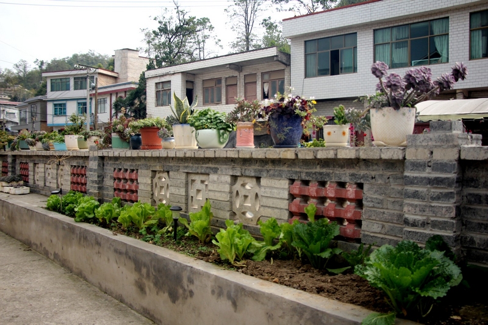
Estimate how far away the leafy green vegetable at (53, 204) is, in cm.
732.4
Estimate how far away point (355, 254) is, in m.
3.18
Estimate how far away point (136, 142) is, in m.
7.02
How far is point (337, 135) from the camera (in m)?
3.75
